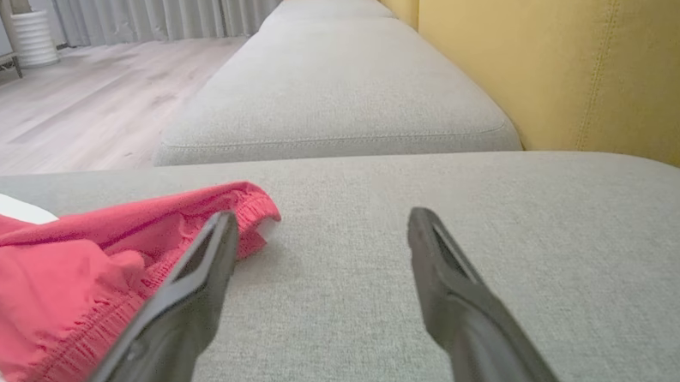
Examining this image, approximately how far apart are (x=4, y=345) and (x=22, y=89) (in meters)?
2.812

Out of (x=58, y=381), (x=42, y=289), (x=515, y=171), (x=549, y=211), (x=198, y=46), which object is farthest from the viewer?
(x=198, y=46)

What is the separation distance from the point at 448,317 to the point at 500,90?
718 mm

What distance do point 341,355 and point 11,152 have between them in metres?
1.766

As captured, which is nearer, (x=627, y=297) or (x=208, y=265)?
(x=208, y=265)

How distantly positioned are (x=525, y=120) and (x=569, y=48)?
0.409 ft

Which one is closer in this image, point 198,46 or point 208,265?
point 208,265

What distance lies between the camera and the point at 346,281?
25.5 cm

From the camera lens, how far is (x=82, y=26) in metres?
3.491

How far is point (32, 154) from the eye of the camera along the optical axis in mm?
1452

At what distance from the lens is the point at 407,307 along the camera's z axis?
23.8 centimetres

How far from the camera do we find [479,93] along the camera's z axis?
0.698 m

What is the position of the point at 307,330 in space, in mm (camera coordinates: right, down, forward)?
(-18, 74, 224)

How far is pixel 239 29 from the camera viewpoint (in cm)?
354.1

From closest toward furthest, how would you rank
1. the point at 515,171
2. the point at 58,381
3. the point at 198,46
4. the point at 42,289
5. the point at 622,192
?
the point at 58,381 → the point at 42,289 → the point at 622,192 → the point at 515,171 → the point at 198,46

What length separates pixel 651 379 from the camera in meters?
0.200

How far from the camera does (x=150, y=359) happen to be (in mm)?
65

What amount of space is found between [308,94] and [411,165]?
0.313 metres

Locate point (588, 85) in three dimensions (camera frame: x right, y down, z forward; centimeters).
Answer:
(30.4, -13.0, 52.7)

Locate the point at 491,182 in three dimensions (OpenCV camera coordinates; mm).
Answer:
(132, -8, 376)

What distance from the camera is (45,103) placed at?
79.82 inches

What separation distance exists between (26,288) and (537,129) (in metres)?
0.616

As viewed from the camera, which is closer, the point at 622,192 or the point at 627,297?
the point at 627,297
